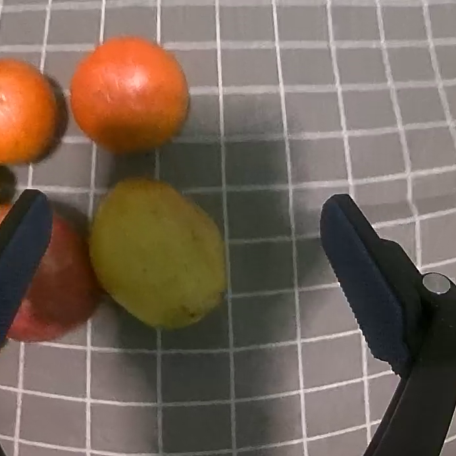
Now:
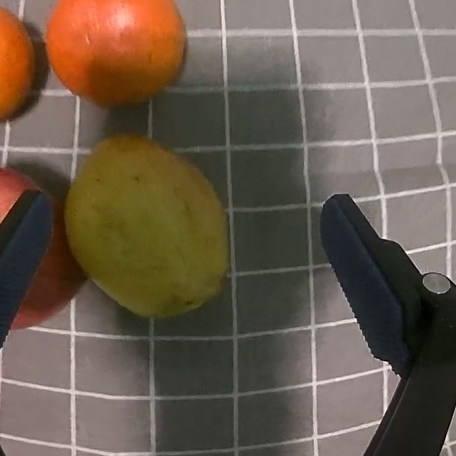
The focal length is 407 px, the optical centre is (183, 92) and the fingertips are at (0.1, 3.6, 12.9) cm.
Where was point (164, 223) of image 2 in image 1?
[175, 247]
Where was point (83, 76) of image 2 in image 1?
[102, 127]
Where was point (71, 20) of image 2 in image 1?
[93, 80]
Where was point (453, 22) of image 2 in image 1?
[423, 74]
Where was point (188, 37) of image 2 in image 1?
[190, 95]
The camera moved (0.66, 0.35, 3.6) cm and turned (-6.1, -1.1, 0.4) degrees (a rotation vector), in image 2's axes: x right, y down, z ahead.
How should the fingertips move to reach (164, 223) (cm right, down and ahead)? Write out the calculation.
Match in image 1: (175, 247)
Lens distortion: too large to triangulate
Depth ~ 13.3 cm
Right of the camera = (x - centre x) * depth / focal length = (164 - 183) * 13.3 / 407 = -0.6 cm
Down from the camera = (y - centre y) * depth / focal length = (223 - 92) * 13.3 / 407 = 4.3 cm
Offset = (right, down, depth) - fingertips = (-0.6, 4.3, 13.3) - (0.1, 3.6, 12.9) = (-0.7, 0.7, 0.4) cm
Between the fingers? yes
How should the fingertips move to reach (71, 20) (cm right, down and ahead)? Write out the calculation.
Match in image 1: (93, 80)
Lens distortion: too large to triangulate
Depth ~ 17.1 cm
Right of the camera ~ -4.9 cm
Down from the camera ~ -3.1 cm
Offset = (right, down, depth) - fingertips = (-4.9, -3.1, 17.1) - (0.1, 3.6, 12.9) = (-5.0, -6.7, 4.2) cm
Between the fingers? no
